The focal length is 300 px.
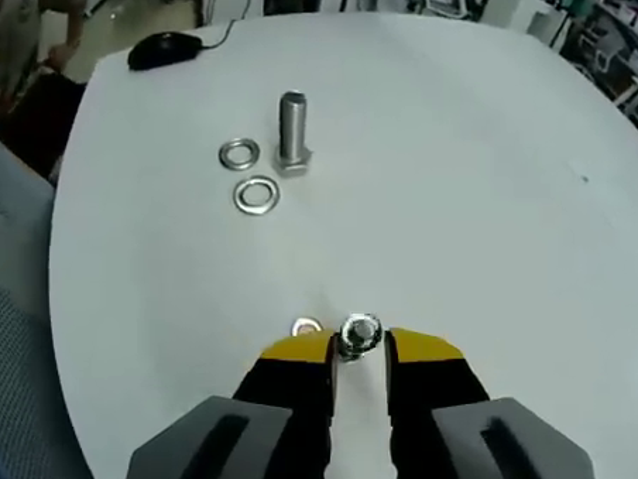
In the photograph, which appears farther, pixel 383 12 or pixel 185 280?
pixel 383 12

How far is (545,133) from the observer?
31.7cm

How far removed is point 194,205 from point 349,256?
125 mm

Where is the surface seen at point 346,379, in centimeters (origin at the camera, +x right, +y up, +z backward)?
(1.5, -8.6, -16.9)

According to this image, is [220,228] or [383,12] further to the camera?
[383,12]

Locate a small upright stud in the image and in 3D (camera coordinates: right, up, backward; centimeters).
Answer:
(362, 334), at (1.8, -4.2, -12.7)

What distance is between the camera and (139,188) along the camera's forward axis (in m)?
0.22

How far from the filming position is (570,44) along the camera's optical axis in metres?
2.52

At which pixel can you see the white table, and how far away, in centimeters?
(486, 187), 25.2 centimeters

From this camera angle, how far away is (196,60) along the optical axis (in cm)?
32.4

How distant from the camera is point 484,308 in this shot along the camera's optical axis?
7.65 inches

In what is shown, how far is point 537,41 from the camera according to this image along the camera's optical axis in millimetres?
591

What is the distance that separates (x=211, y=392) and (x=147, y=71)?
0.39 metres

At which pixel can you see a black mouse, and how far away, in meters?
(165, 47), 0.296 meters

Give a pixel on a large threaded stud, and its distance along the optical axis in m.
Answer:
(292, 130), 0.203 m

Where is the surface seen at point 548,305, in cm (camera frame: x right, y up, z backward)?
(19.1, -6.5, -19.5)

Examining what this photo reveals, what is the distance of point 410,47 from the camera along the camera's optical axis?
1.276ft

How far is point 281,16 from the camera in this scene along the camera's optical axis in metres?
0.41

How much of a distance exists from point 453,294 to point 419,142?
15.8cm

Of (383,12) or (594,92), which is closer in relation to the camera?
(594,92)

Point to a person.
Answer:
(14, 3)

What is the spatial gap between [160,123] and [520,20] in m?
3.64
